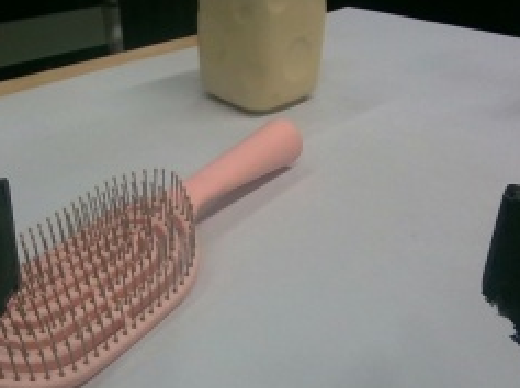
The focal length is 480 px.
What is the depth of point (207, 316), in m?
0.205
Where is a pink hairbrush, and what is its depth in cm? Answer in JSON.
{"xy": [110, 257], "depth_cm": 21.5}
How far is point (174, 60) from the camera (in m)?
0.507
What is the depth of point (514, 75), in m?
0.451
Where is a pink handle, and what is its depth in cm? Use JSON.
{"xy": [268, 150], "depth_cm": 28.4}
